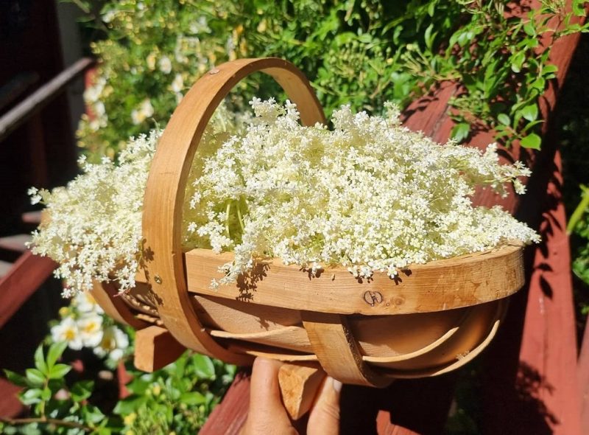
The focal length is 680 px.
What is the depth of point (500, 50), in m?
0.671
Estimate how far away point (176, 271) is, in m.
0.477
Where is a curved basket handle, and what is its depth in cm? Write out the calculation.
Position in the image: (176, 183)
Edges: (163, 321), (240, 60)
Apparent span = √((240 - 163)² + (321 - 60)²) = 272 px
True span ≈ 19.1 cm
Depth = focal length × true span / apparent span = 680 × 19.1 / 272 = 47.8 cm
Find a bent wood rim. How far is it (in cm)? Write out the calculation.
Position in the image: (367, 292)
Edges: (190, 286), (523, 283)
Apparent span = √((523 - 190)² + (286 - 283)²) = 333 px
True span ≈ 21.7 cm
Depth = focal length × true span / apparent span = 680 × 21.7 / 333 = 44.3 cm
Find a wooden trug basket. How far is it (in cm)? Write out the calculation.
Position in the image: (294, 297)
Edges: (143, 223), (485, 344)
Apparent span = √((485 - 143)² + (344 - 223)²) = 363 px
True span ≈ 25.2 cm
Depth = focal length × true span / apparent span = 680 × 25.2 / 363 = 47.2 cm
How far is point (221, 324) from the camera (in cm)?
51.3
